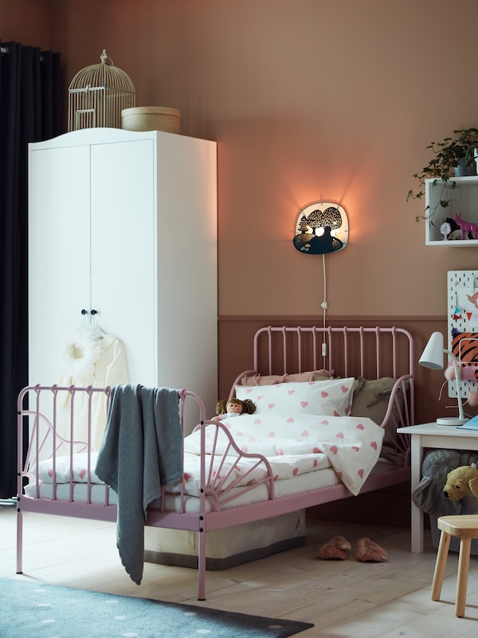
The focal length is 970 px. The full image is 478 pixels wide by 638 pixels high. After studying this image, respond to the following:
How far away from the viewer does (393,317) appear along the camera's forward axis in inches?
202

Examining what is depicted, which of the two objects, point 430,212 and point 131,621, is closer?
point 131,621

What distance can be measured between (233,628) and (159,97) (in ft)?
11.7

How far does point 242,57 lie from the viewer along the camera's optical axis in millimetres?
5602

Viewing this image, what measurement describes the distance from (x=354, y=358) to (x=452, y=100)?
145cm

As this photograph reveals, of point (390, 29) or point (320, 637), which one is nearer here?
point (320, 637)

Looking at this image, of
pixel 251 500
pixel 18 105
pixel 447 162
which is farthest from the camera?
pixel 18 105

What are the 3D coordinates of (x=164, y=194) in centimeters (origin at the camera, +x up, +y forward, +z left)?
(67, 521, 40)

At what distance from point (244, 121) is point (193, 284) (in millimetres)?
1002

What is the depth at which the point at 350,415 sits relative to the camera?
4957 mm

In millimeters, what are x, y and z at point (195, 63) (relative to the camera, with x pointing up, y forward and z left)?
(1524, 5766, 259)

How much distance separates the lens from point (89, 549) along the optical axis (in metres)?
4.52

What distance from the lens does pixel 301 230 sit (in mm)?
5387

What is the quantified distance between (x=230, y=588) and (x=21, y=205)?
2.90m

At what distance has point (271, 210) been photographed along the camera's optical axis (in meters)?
5.52

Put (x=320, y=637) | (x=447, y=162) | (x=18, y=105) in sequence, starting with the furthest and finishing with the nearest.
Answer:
(x=18, y=105) → (x=447, y=162) → (x=320, y=637)

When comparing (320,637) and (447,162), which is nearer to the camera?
(320,637)

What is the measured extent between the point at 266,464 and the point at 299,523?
0.79 meters

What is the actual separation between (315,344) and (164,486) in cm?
184

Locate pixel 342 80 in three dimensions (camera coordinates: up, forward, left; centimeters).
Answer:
(131, 529, -57)

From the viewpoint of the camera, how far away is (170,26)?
5836 millimetres

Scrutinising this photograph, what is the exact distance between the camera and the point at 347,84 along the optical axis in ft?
17.3

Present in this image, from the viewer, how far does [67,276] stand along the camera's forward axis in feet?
17.9
